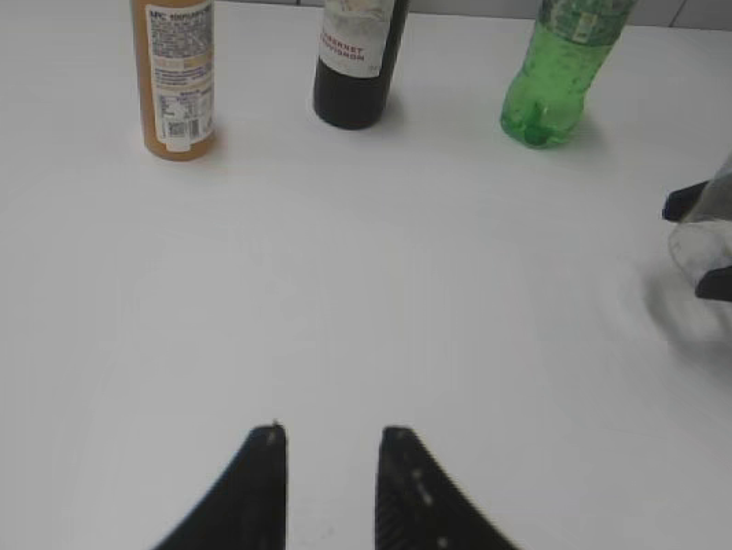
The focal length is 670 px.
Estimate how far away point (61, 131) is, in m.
0.482
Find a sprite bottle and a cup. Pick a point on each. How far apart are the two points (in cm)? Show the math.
Sprite bottle: at (556, 65), depth: about 49.7 cm
Cup: at (717, 223), depth: about 35.9 cm
Difference across the image: about 13.5 cm
Depth difference = 49.7 - 35.9 = 13.8 cm
Distance = sqrt(difference across the image^2 + depth difference^2) = sqrt(13.5^2 + 13.8^2) = 19.3 cm
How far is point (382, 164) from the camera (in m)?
0.505
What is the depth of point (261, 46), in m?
0.588
